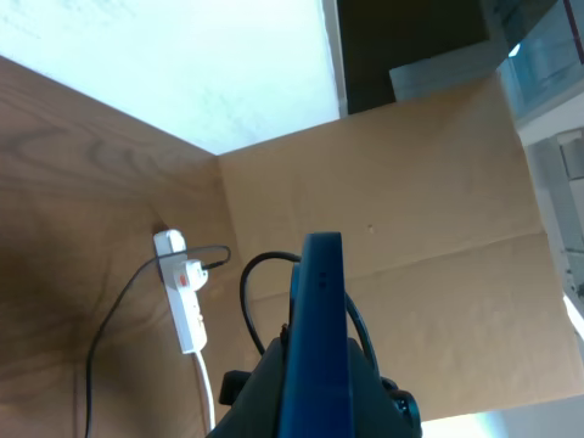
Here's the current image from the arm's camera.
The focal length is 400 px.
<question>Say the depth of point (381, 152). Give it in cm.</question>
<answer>101.1 centimetres</answer>
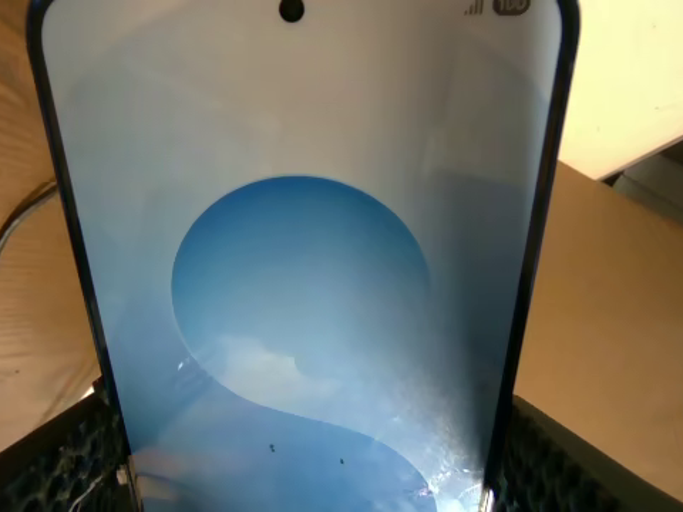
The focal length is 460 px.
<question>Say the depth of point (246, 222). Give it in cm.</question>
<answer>7.6 centimetres</answer>
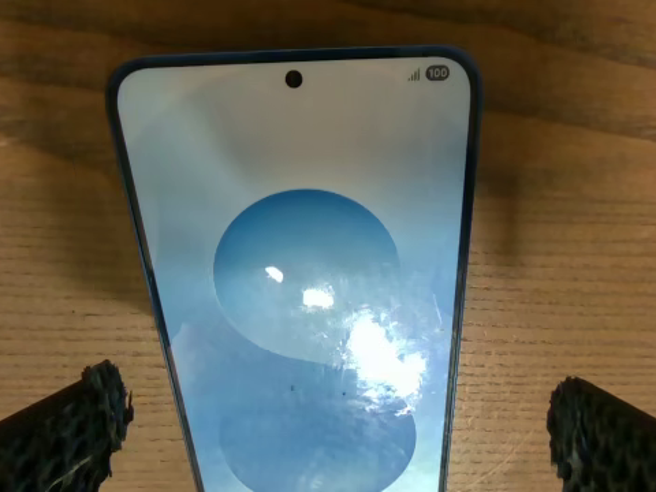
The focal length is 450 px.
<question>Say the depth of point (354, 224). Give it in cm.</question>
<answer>10.1 centimetres</answer>
